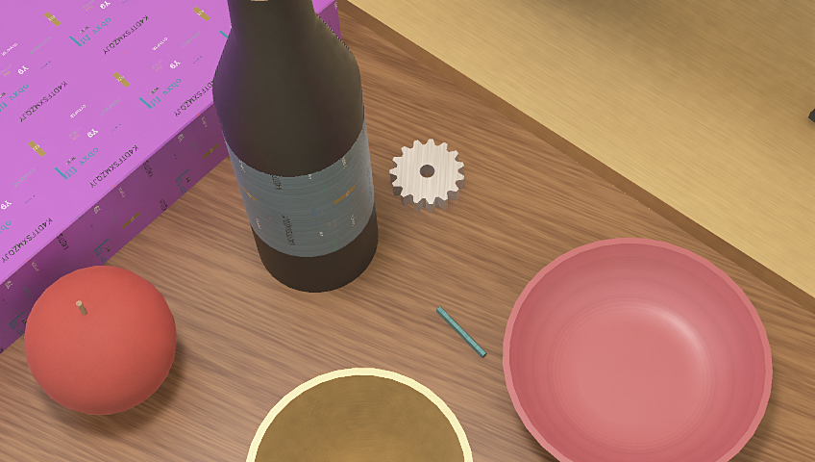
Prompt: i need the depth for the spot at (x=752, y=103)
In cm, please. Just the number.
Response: 68.1

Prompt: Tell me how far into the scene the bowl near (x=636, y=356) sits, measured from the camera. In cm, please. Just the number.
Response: 63.3

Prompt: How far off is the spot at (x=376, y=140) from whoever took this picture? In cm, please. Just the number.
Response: 69.5

